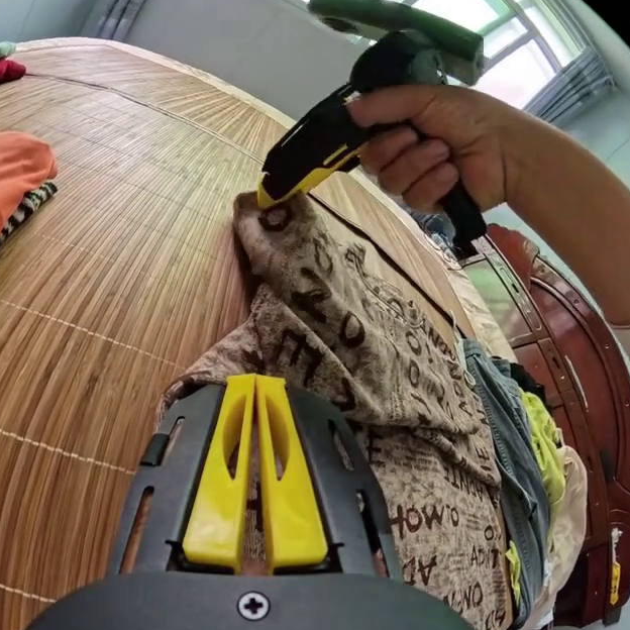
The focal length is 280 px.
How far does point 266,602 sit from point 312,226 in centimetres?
28.2

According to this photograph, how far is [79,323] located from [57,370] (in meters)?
0.04

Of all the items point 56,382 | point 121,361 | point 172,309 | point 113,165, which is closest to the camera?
point 56,382

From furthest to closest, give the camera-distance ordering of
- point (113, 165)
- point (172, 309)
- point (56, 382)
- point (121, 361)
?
point (113, 165), point (172, 309), point (121, 361), point (56, 382)

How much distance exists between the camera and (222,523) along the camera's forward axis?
0.06 m

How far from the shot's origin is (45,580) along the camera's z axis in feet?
0.17

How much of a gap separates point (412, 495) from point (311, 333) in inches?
9.46

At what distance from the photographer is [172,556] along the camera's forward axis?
43mm

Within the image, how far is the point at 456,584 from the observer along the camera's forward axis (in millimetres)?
263

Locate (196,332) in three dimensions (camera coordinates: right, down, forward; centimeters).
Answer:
(-9.6, 1.2, 22.0)

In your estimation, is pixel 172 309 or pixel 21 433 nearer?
pixel 21 433

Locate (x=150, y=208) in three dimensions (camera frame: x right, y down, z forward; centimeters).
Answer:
(-17.1, -12.7, 27.5)

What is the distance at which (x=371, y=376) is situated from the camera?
0.29 metres

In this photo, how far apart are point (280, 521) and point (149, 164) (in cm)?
43.2

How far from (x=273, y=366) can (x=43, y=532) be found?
0.633ft

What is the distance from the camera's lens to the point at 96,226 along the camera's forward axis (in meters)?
0.21

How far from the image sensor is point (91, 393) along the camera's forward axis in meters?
0.13

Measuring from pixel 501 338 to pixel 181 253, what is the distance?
1795 mm

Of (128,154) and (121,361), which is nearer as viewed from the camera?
(121,361)

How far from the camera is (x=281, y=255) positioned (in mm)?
268

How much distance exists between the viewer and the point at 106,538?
89 mm

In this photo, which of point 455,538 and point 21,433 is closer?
point 21,433

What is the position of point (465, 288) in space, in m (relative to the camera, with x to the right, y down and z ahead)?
(1.023, -0.219, 1.857)
